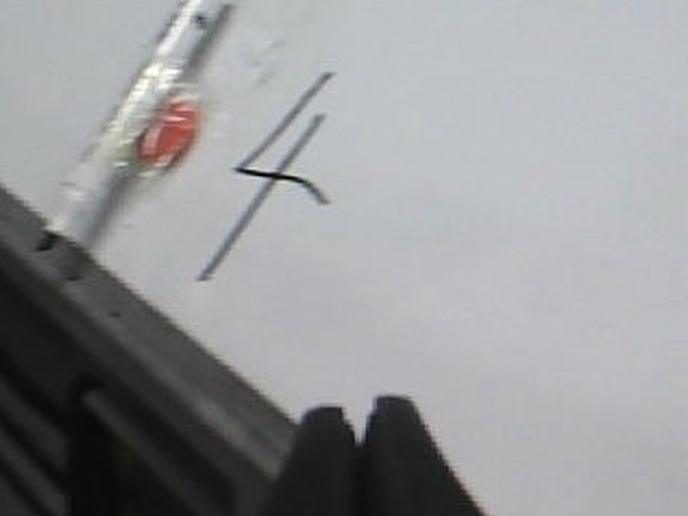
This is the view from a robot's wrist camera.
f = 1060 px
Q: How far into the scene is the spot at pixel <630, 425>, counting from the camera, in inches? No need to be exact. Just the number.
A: 11
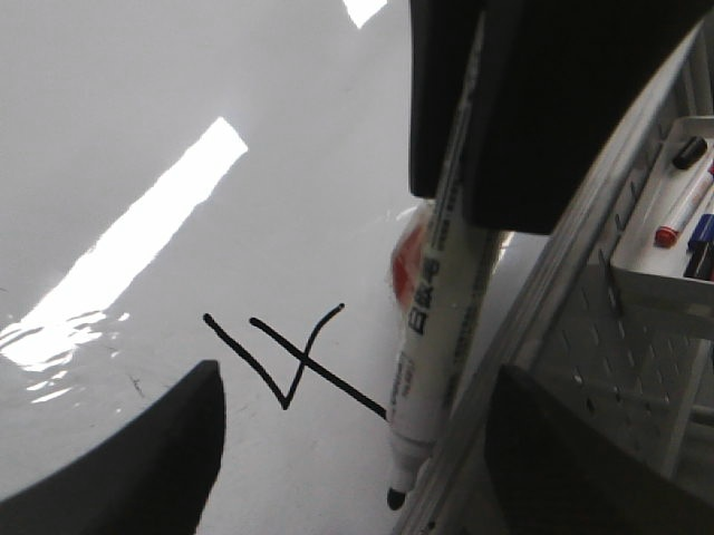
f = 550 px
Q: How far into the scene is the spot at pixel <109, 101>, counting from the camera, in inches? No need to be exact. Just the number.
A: 10
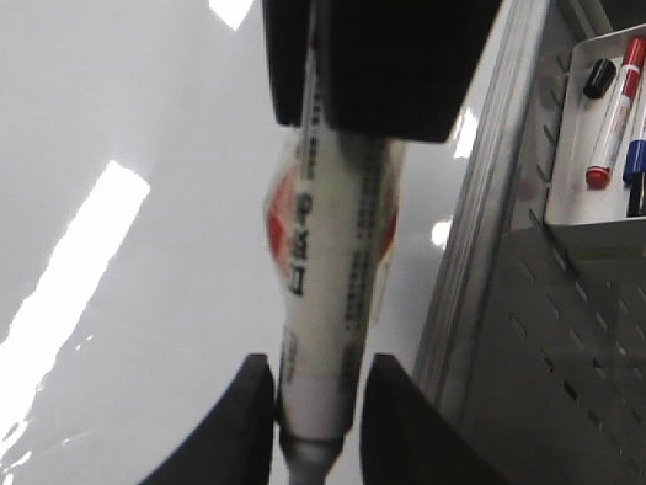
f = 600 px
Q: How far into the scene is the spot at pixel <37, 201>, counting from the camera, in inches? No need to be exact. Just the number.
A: 9
